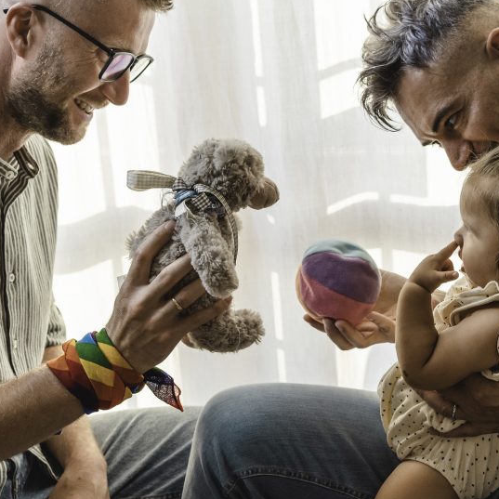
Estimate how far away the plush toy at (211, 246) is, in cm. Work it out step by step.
Edges: (209, 139), (209, 351)
True size ~ 28.8 cm
Size in pixels = 351 - 139 = 212 px
Focal length ~ 860 px
Distance from the camera = focal length * true size / size in pixels = 860 * 28.8 / 212 = 116.8 cm
